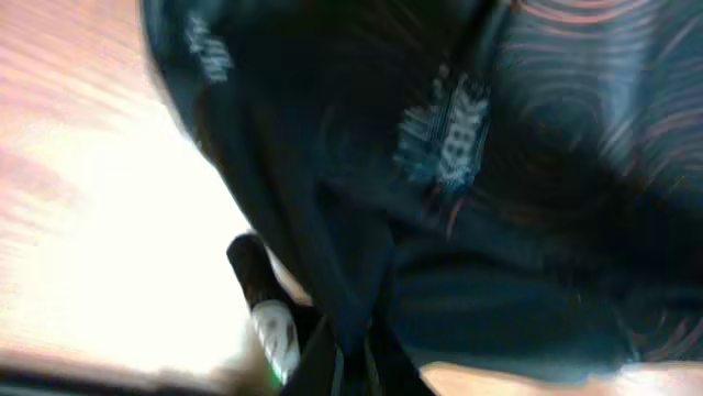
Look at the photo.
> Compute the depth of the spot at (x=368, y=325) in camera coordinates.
79 mm.
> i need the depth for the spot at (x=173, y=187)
217 mm.
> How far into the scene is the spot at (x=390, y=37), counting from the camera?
180 mm.
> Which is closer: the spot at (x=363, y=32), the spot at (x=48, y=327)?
The spot at (x=363, y=32).
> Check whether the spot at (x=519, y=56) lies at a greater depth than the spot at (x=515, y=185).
No.
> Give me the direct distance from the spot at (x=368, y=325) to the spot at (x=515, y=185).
173 mm.
